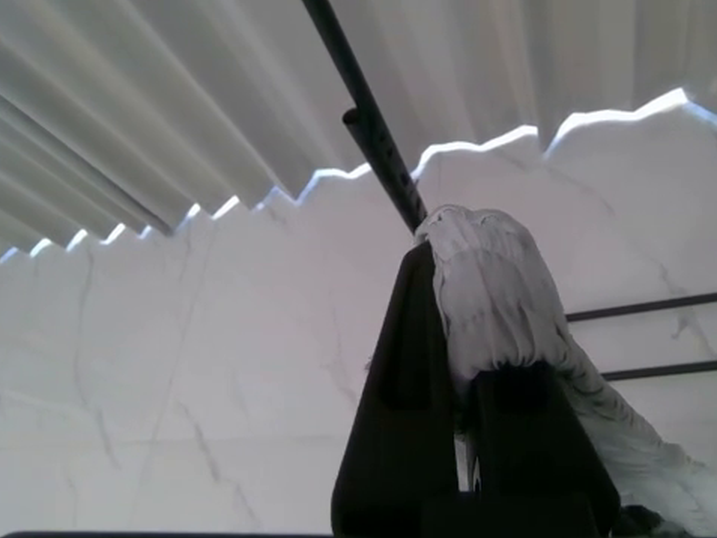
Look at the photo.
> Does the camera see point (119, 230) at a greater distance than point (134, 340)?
yes
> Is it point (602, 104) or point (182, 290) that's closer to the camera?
point (602, 104)
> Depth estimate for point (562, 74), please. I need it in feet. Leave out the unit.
3.9
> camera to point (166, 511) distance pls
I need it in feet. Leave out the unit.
4.0
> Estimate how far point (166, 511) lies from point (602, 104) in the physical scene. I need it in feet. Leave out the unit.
5.0
